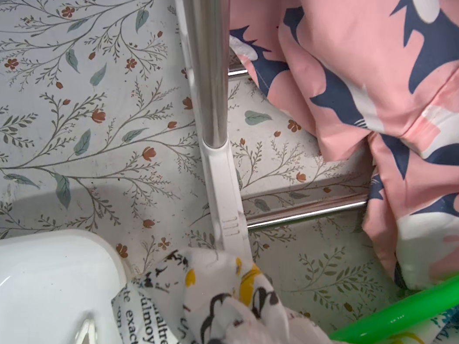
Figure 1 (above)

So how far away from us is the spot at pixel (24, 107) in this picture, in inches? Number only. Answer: 13.3
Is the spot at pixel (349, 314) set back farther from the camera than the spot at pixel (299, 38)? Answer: yes
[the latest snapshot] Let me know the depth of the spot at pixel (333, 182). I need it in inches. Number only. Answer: 12.9
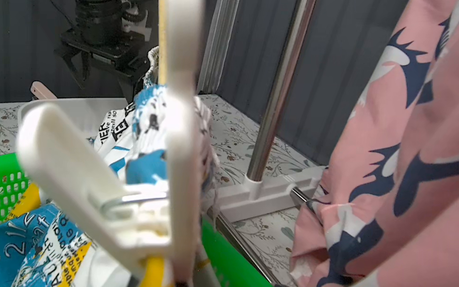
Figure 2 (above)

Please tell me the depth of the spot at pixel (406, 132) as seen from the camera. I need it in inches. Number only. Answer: 9.5
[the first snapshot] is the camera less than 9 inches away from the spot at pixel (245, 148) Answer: no
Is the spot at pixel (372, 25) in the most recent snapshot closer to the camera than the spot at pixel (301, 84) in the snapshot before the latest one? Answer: no
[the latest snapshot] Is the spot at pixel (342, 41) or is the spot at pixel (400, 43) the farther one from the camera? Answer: spot at pixel (342, 41)
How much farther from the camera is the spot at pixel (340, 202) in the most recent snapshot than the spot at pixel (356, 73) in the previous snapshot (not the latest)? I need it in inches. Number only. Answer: 5.2
